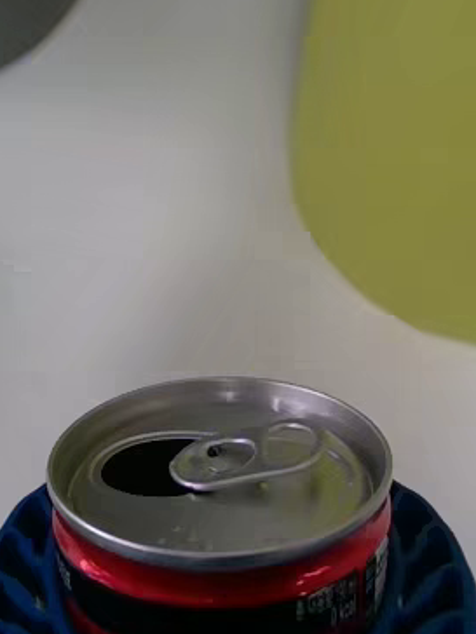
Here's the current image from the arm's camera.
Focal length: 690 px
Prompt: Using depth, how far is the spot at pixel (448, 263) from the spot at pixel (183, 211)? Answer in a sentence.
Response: Going straight from the spot at pixel (448, 263) to the spot at pixel (183, 211) covers 10.7 cm.

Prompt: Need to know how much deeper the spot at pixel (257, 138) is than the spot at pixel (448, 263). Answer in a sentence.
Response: Behind the spot at pixel (448, 263), at a greater camera distance, sits the spot at pixel (257, 138), by 7.5 cm.

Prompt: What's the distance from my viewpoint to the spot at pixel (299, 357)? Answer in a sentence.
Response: The spot at pixel (299, 357) has a depth from the camera of 25.3 cm.

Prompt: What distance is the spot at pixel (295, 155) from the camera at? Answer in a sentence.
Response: The spot at pixel (295, 155) sits 26.3 cm from the camera.

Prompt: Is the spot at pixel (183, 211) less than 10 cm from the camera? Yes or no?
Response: No.

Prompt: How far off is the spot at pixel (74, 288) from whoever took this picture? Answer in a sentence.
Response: Along the camera's viewing axis, the spot at pixel (74, 288) is 25.2 cm out.

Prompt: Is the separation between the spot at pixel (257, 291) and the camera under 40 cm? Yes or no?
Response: Yes.

